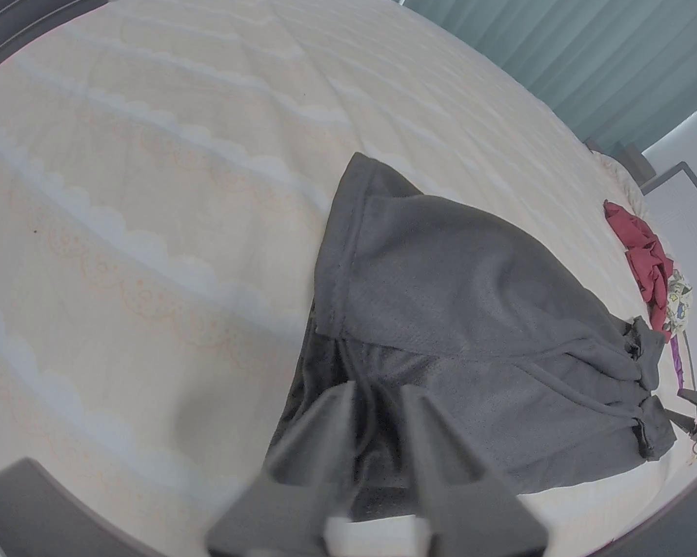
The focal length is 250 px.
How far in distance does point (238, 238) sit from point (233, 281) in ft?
0.076

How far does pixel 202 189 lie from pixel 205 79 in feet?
0.401

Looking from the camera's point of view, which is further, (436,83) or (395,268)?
(436,83)

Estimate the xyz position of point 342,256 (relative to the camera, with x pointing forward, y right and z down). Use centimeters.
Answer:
(12.8, -0.3, -1.1)

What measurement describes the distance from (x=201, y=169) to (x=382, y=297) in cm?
12.5

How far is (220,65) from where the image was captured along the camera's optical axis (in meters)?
0.169

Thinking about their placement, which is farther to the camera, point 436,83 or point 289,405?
point 436,83

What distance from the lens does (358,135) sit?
180 mm

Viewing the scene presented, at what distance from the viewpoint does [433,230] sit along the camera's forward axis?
0.483ft

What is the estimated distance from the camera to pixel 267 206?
0.134 m

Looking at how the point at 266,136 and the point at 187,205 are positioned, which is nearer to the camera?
the point at 187,205

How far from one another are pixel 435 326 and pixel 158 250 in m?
0.144

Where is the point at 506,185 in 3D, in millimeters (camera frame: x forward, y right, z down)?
(247, 181, -107)

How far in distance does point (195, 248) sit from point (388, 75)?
1.011ft

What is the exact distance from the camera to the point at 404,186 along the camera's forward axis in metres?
0.153

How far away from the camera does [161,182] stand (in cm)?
11.7

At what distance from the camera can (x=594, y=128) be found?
0.990 metres

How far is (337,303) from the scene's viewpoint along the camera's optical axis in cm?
12.2

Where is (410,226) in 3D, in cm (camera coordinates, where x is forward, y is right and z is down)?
(14.3, 3.6, -3.0)

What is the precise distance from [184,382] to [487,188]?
11.18 inches

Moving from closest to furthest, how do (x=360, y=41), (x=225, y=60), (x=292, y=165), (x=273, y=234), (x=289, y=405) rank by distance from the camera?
(x=289, y=405), (x=273, y=234), (x=292, y=165), (x=225, y=60), (x=360, y=41)

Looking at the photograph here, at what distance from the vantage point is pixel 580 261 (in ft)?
0.852

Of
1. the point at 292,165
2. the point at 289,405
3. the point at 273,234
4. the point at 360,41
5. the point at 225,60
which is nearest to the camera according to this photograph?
the point at 289,405
